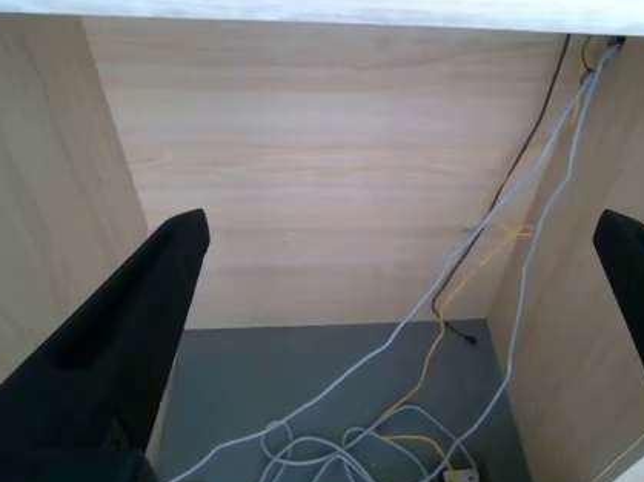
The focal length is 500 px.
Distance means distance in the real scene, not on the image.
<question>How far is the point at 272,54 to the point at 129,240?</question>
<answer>388 mm</answer>
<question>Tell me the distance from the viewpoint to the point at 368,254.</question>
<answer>1082 mm</answer>
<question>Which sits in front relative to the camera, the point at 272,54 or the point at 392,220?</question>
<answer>the point at 272,54</answer>
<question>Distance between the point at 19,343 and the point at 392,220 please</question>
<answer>656 mm</answer>
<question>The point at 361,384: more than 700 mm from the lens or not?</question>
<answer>yes</answer>
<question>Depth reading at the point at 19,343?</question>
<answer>574 mm</answer>
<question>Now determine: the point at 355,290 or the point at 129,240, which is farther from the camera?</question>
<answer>the point at 355,290</answer>
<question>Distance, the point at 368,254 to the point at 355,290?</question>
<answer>120 mm</answer>
